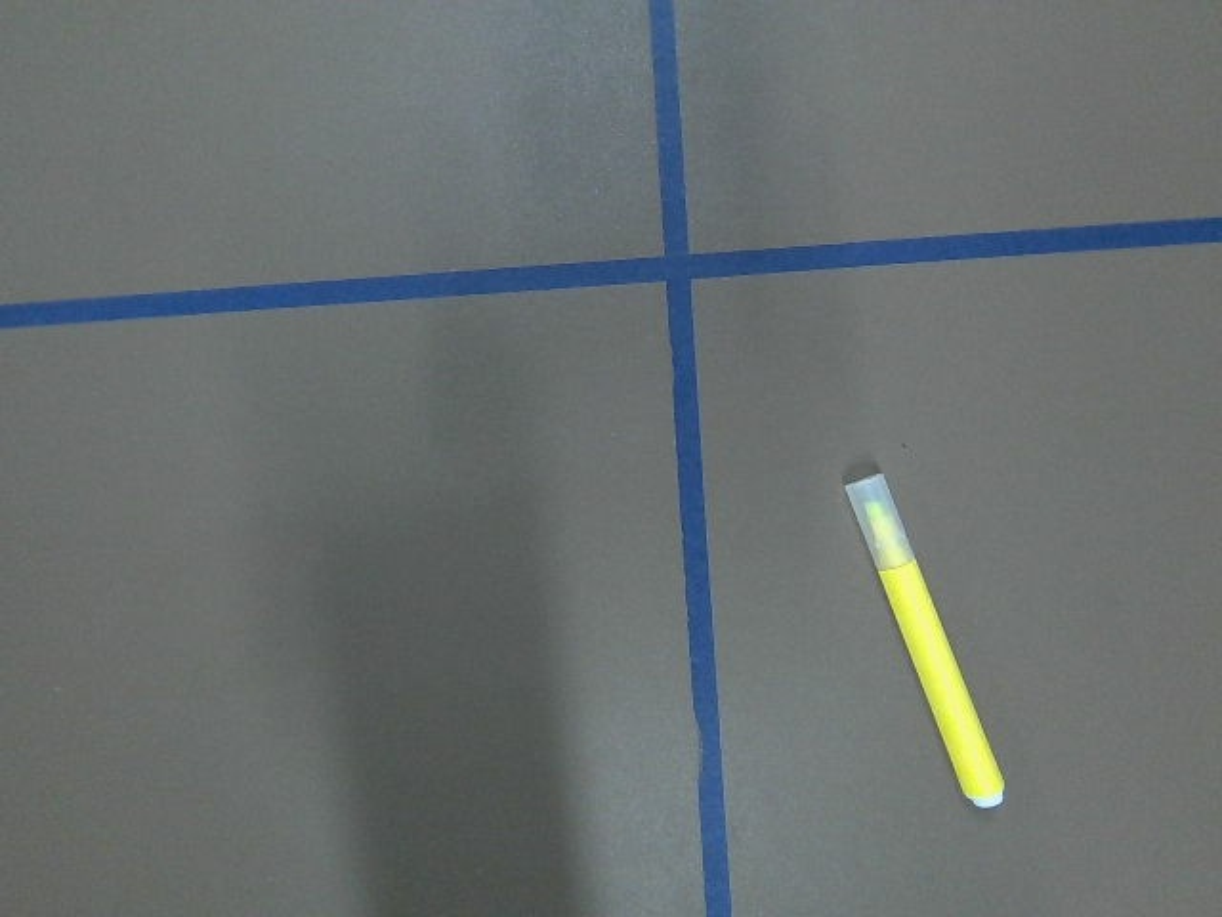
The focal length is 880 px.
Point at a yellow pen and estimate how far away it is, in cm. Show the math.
Position in the image: (965, 740)
Edges: (862, 480), (991, 807)
Apparent size = sqrt((991 - 862)^2 + (807 - 480)^2) = 352 px
Actual size ≈ 13.7 cm
Distance from the camera = focal length * actual size / apparent size = 880 * 13.7 / 352 = 34.2 cm
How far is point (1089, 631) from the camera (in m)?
0.35
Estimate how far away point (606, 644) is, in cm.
35.8
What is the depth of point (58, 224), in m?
0.37
